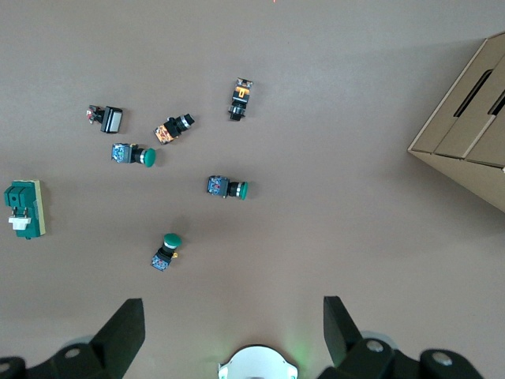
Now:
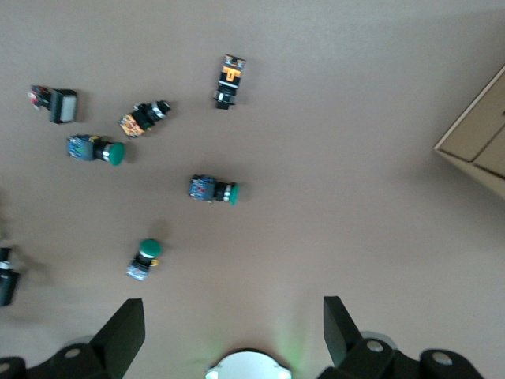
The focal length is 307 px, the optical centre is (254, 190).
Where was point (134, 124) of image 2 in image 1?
[166, 132]
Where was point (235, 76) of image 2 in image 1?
[245, 94]
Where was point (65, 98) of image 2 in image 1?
[114, 113]
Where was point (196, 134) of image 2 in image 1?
[214, 141]
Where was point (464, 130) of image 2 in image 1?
[428, 132]
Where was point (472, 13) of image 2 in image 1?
[422, 46]
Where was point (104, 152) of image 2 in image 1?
[141, 156]
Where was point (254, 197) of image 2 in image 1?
[261, 194]
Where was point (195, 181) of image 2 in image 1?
[212, 179]
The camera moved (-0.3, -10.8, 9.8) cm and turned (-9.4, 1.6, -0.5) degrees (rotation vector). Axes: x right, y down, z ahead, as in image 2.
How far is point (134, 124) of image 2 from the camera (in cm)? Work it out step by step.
Match in image 1: (166, 132)
Lens distortion: small
Corrected for the turn = (166, 132) rotated by (9.4, -1.6, 0.5) degrees = (153, 76)
Disparity in y = 76 - 124 = -48 px
Pixels from centre = 76 - 190 = -114 px
Depth = (focal length × move down - pixels from centre × move ahead) / disparity = (307 × (-10.8) - (-114) × 9.8) / (-48) = (-3315.6 - (-1117.2)) / (-48) = -2198.4 / (-48) = 45.8 cm
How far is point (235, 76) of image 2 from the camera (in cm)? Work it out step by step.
Match in image 1: (245, 94)
Lens distortion: small
Corrected for the turn = (245, 94) rotated by (9.4, -1.6, 0.5) degrees = (237, 35)
Disparity in y = 35 - 76 = -41 px
Pixels from centre = 35 - 190 = -155 px
Depth = (focal length × move down - pixels from centre × move ahead) / disparity = (307 × (-10.8) - (-155) × 9.8) / (-41) = (-3315.6 - (-1519)) / (-41) = -1796.6 / (-41) = 43.8 cm
